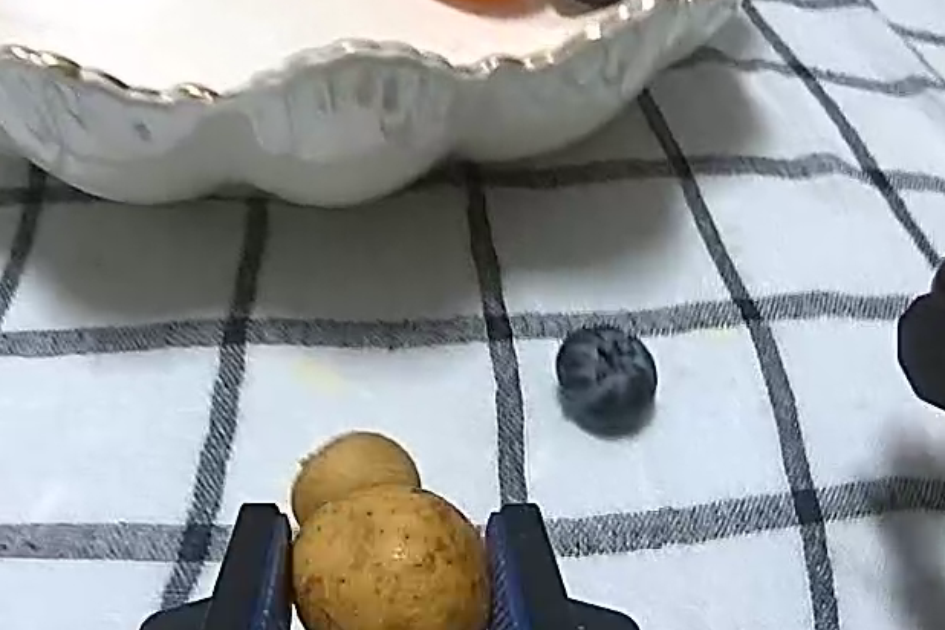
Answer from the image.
Operator: As the camera sees it, how much left or right, up or down, and forward or back does the speckled tan fruit located at (392, 584) need to travel to get to the blueberry located at (606, 378)? I need it in cm.
Robot: 4.3 right, 1.8 up and 7.5 forward
Operator: The blueberry narrower than 3.9 cm?
Robot: yes
